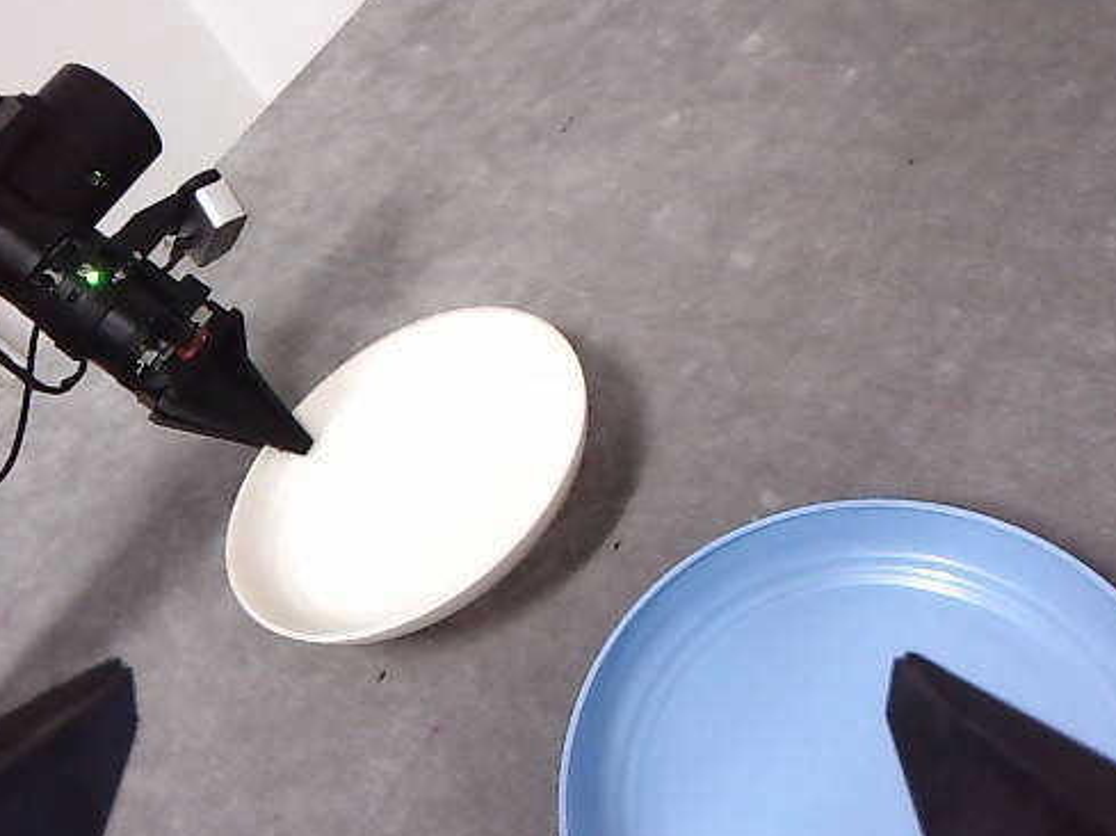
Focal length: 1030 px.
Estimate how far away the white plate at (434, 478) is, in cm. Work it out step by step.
True size ≈ 18.8 cm
Edges: (267, 624), (557, 333)
Apparent size = √((557 - 267)² + (624 - 333)²) = 411 px
Depth = focal length · true size / apparent size = 1030 · 18.8 / 411 = 47.1 cm
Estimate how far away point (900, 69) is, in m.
0.541
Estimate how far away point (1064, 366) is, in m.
0.400
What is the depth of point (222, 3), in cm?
137.6
